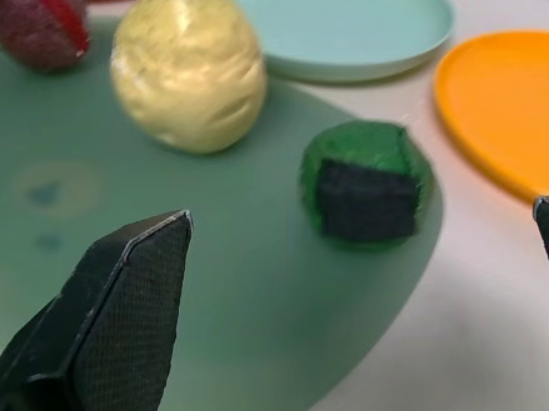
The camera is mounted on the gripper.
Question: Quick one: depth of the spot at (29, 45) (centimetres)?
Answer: The camera is 28 centimetres from the spot at (29, 45).

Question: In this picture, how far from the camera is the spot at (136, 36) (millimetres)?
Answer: Estimated at 218 millimetres.

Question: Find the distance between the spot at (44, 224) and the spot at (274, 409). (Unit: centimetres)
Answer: 13 centimetres or so.

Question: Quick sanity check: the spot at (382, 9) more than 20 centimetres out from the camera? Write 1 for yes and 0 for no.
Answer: 1

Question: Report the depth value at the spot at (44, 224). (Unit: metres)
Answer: Maybe 0.23 metres.

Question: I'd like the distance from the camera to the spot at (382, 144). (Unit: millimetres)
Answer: 192 millimetres from the camera.

